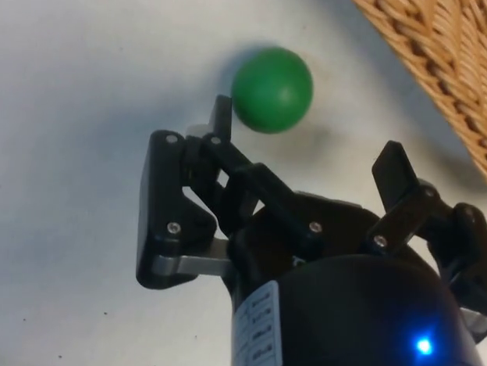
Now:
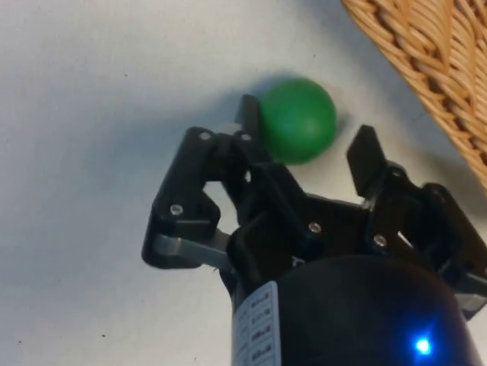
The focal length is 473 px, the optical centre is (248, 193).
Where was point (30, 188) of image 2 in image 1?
[26, 163]
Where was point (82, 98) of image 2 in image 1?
[75, 72]
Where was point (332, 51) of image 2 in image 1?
[319, 23]
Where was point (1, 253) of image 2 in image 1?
[0, 230]
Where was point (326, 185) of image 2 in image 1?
[317, 161]
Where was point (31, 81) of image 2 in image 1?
[26, 55]
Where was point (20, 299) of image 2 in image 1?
[20, 277]
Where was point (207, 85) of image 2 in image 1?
[197, 58]
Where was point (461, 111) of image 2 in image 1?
[442, 76]
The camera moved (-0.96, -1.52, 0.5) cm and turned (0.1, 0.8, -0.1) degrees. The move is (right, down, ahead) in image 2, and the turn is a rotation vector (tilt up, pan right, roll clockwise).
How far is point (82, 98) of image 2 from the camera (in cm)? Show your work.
In image 1: (75, 72)
Lens distortion: small
Corrected for the turn = (75, 72) rotated by (-0.1, -0.8, 0.1) degrees = (68, 72)
Disparity in y = 72 - 98 = -26 px
Pixels from centre = 72 - 193 = -121 px
Depth = (focal length * move down - pixels from centre * move ahead) / disparity = (473 * (-1.52) - (-121) * 0.5) / (-26) = (-718.96 - (-60.5)) / (-26) = -658.46 / (-26) = 25.3 cm
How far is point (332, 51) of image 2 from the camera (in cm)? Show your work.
In image 1: (319, 23)
Lens distortion: small
Corrected for the turn = (319, 23) rotated by (-0.1, -0.8, 0.1) degrees = (313, 24)
Disparity in y = 24 - 51 = -27 px
Pixels from centre = 24 - 193 = -169 px
Depth = (focal length * move down - pixels from centre * move ahead) / disparity = (473 * (-1.52) - (-169) * 0.5) / (-27) = (-718.96 - (-84.5)) / (-27) = -634.46 / (-27) = 23.5 cm
